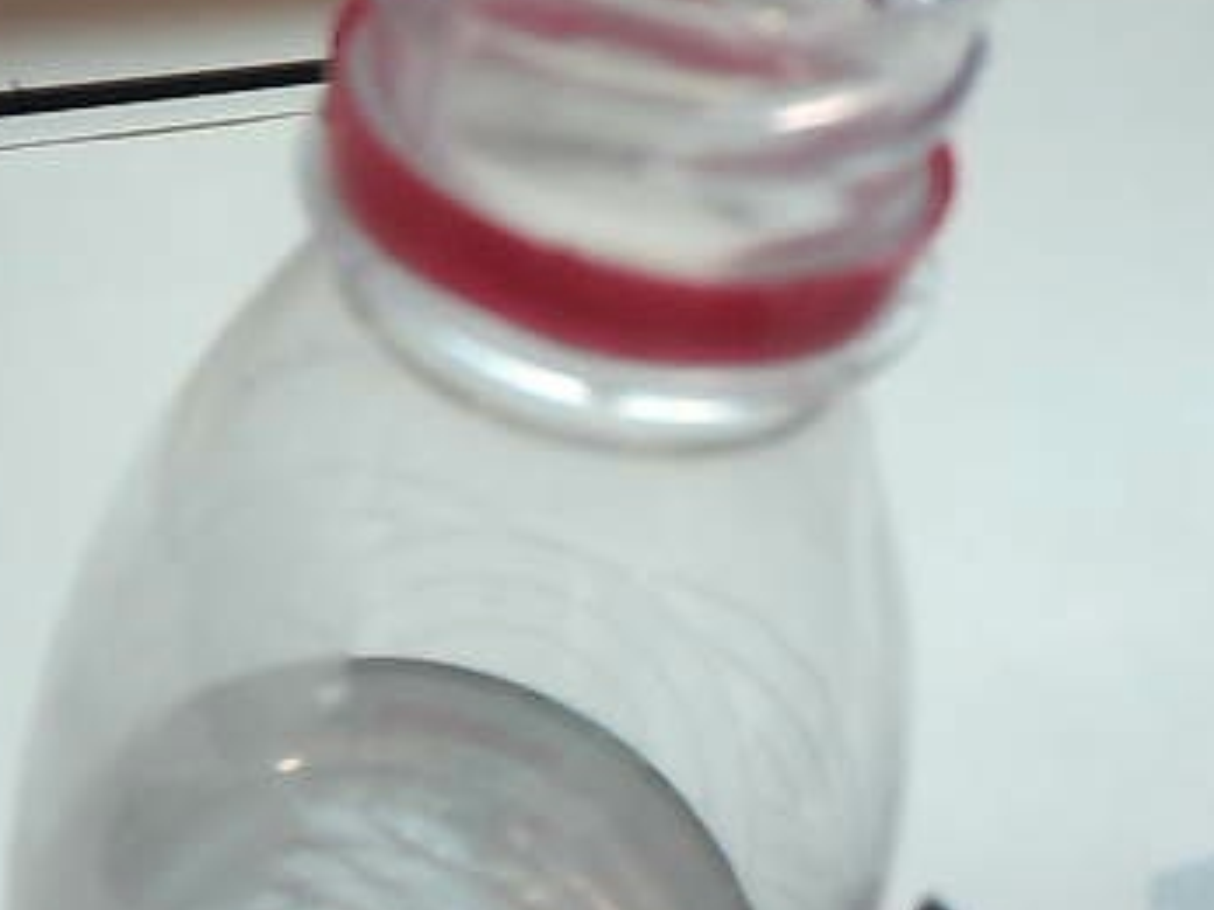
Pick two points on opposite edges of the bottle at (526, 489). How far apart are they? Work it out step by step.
Real span ~ 17.3 cm
Endpoints: (153, 445), (886, 532)
Apparent span = sqrt((886 - 153)**2 + (532 - 445)**2) = 738 px
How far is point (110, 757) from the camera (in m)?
0.30
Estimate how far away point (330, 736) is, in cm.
30.7
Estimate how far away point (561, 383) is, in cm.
40.1
